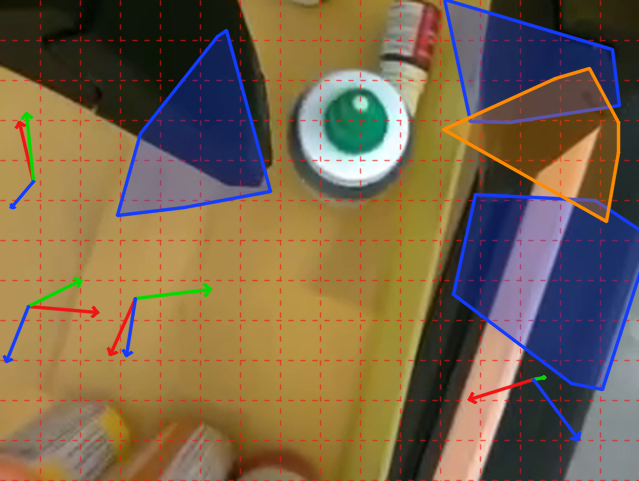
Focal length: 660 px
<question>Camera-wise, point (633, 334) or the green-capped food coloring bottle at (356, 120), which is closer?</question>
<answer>The green-capped food coloring bottle at (356, 120)</answer>
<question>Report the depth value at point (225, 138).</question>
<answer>9.2 centimetres</answer>
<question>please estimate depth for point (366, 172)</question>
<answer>16.4 centimetres</answer>
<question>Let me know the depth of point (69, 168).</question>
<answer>26.4 centimetres</answer>
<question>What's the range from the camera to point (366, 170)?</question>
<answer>16.4 centimetres</answer>
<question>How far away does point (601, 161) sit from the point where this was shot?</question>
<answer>58.8 centimetres</answer>
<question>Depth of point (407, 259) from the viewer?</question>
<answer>25.5 centimetres</answer>
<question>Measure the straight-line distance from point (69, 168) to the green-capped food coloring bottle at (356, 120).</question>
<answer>14.5 centimetres</answer>
